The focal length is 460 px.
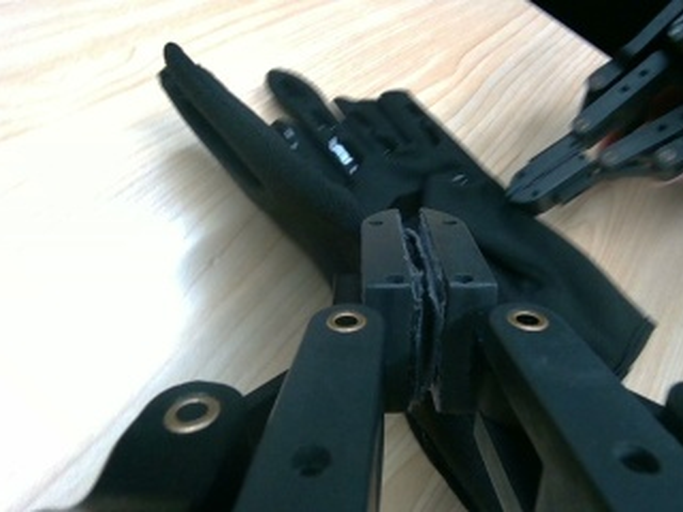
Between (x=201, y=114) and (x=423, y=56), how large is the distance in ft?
0.548

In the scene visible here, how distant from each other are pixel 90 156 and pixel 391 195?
0.437ft

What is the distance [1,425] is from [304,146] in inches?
6.24

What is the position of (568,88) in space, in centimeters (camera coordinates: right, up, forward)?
(16.6, 12.2, 32.5)

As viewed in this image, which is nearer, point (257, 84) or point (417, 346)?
point (417, 346)

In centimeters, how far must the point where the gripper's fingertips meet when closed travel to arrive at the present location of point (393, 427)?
8.9

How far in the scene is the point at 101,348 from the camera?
0.546ft

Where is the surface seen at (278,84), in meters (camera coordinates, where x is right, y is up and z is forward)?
(-0.032, 0.090, 0.244)

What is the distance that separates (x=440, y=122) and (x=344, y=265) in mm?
133

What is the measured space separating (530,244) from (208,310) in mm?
154

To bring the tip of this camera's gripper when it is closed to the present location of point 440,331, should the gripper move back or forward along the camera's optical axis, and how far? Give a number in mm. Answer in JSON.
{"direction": "back", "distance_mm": 24}

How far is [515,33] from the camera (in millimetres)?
347

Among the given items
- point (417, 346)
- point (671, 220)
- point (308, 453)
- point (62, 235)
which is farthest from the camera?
point (671, 220)

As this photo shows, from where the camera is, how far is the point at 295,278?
0.644 ft

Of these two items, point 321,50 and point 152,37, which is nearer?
point 152,37

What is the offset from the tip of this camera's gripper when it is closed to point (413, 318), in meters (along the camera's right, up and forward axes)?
(-0.005, -0.010, -0.024)

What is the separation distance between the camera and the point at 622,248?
9.82 inches

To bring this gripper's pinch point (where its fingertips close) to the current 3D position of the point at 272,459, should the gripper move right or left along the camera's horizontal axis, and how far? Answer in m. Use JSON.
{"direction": "left", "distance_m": 0.026}

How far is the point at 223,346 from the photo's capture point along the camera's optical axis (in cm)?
17.6

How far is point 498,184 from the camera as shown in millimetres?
241

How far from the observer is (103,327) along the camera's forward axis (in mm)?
170

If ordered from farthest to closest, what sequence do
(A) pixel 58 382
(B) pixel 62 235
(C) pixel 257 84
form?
(C) pixel 257 84
(B) pixel 62 235
(A) pixel 58 382

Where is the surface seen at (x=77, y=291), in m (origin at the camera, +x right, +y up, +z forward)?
(-0.095, -0.013, 0.175)

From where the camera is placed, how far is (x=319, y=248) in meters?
0.187

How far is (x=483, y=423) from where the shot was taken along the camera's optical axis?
7.8cm

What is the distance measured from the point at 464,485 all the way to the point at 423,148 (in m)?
0.160

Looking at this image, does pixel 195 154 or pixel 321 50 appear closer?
pixel 195 154
